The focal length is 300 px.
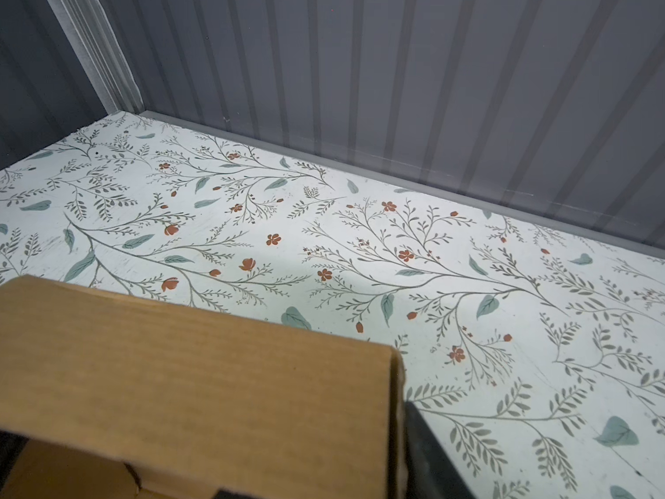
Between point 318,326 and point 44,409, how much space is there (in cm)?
19.6

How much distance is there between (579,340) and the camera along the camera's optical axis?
254mm

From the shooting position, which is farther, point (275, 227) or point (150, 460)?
point (275, 227)

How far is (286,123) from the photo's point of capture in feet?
1.52

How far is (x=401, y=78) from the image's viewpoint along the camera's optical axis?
351mm

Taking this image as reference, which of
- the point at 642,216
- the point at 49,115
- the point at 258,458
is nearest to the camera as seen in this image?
the point at 258,458

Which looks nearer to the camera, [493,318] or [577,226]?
[493,318]

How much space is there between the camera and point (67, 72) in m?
0.48

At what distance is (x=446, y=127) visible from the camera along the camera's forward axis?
36.5cm

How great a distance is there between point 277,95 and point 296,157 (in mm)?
88

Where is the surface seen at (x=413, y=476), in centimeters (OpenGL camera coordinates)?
(2.0, -5.1, -7.1)

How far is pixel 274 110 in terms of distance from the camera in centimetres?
45.6

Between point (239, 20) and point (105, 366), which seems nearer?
point (105, 366)

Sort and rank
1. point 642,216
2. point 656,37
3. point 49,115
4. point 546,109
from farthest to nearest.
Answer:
point 49,115 → point 642,216 → point 546,109 → point 656,37

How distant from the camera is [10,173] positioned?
40.9 cm

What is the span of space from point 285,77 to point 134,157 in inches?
9.39

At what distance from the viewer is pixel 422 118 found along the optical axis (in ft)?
1.22

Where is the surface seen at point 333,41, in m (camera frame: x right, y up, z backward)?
(0.002, 0.235, -0.356)

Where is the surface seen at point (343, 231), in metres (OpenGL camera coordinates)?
(0.013, 0.019, -0.340)

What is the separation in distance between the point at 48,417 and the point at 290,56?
417 mm

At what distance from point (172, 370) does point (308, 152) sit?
1.415 feet

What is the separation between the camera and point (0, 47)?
1.339 feet

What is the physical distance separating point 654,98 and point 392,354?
0.37m
